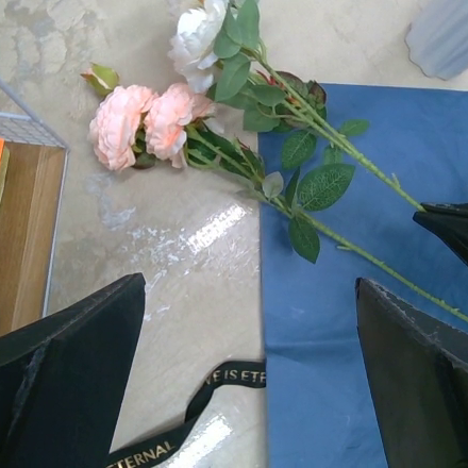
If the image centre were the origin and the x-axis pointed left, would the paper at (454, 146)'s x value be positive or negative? negative
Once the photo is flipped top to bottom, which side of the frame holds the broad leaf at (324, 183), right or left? right
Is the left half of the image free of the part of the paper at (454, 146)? yes
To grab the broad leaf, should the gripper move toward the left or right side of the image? right
